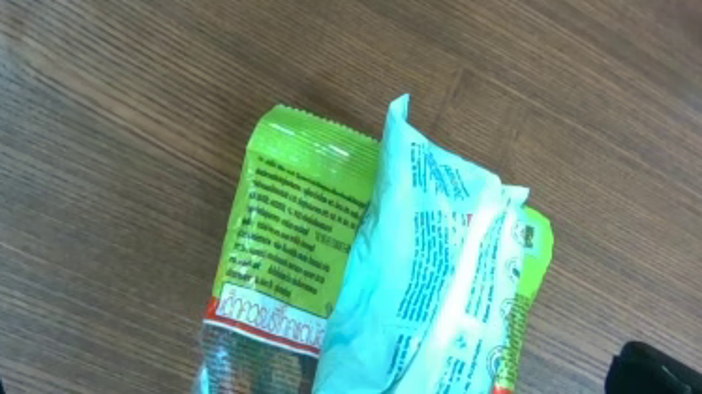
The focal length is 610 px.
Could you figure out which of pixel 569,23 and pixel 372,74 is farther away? pixel 569,23
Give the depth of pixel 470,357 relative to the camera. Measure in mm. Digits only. 203
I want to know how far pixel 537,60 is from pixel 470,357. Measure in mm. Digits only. 157
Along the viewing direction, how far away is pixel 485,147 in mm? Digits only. 279
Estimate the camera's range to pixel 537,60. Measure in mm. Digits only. 295
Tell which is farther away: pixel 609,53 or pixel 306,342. pixel 609,53
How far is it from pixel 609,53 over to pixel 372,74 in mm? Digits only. 130
